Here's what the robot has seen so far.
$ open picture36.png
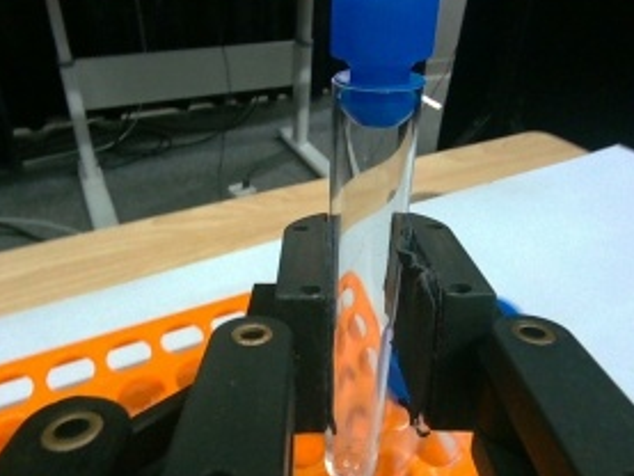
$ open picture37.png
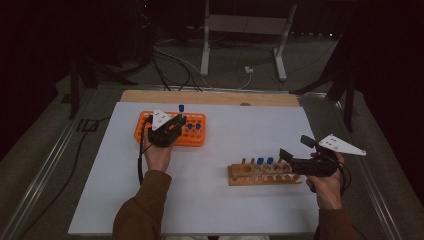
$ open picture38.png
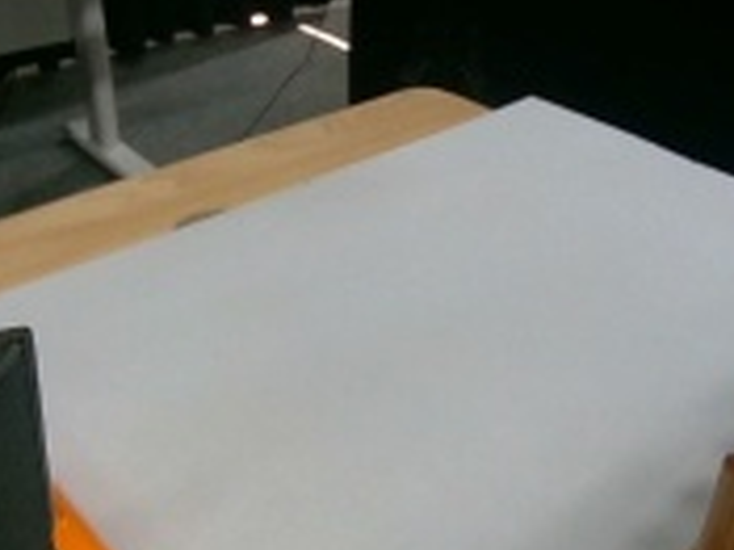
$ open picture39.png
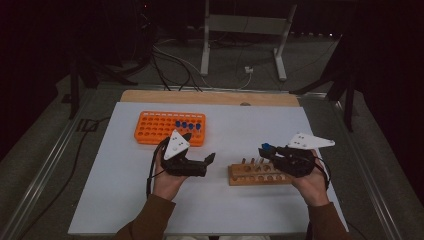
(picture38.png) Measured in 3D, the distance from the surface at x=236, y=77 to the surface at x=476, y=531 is 2.13m.
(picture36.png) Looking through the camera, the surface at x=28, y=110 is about 1.82m away.
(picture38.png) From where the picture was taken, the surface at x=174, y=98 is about 2.18m away.
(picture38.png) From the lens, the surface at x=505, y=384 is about 0.37m away.
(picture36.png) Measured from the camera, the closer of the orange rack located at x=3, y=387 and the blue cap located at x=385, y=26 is the blue cap.
